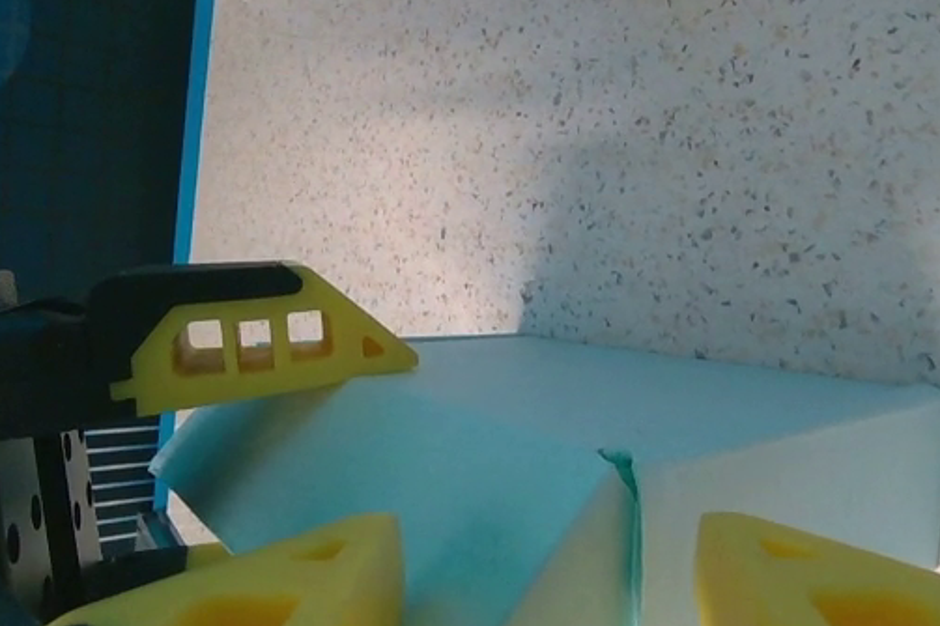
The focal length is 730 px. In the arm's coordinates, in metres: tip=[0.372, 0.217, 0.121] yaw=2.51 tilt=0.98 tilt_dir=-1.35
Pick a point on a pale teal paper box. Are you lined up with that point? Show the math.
Pale teal paper box: at (501, 458)
Going straight down, the gripper lands at: (550, 548)
Gap right in the picture ~ -0.018 m
Gap up in the picture ~ 0.009 m
Picture right, in the arm's axes = (cos(yaw), sin(yaw)) = (cos(2.51), sin(2.51)) = (-0.807, 0.590)
Picture up, in the arm's axes = (-sin(yaw), cos(yaw)) = (-0.590, -0.807)
Move = gap right * picture right + gap up * picture up = -0.018 * (-0.807, 0.590) + 0.009 * (-0.590, -0.807) = (0.009, -0.018) m
Target = tip + move = (0.372, 0.217) + (0.009, -0.018) = (0.381, 0.199) m
Distance to move = sqrt(0.009**2 + (-0.018)**2) = 0.02012 m
Lined up (within 0.02 m)? 0.02012 >= 0.02, so no
